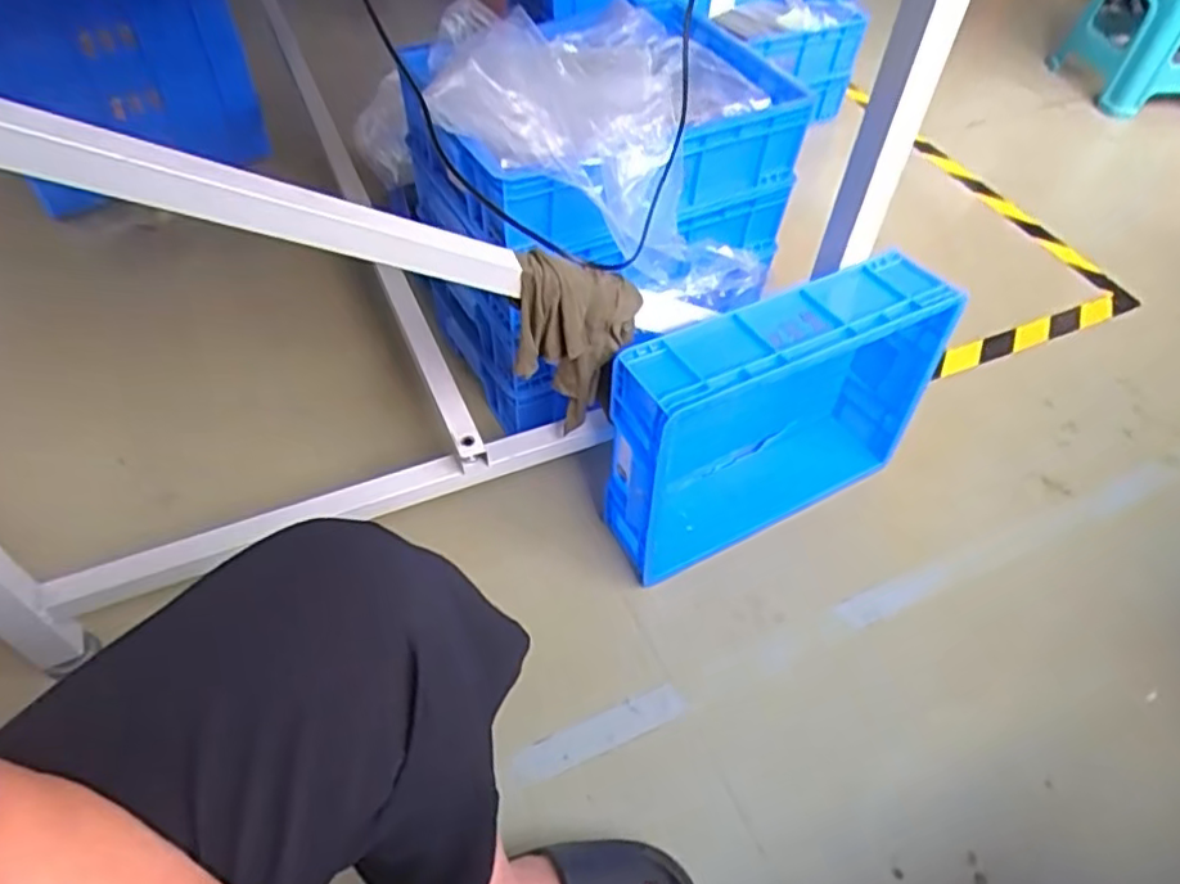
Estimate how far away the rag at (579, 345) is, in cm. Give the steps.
Endpoints: (566, 259), (566, 432)
Physical span ≈ 18.2 cm
Span in the image = 432 - 259 = 173 px
Focal length ≈ 770 px
Depth = focal length * physical span / span in the image = 770 * 18.2 / 173 = 81.0 cm
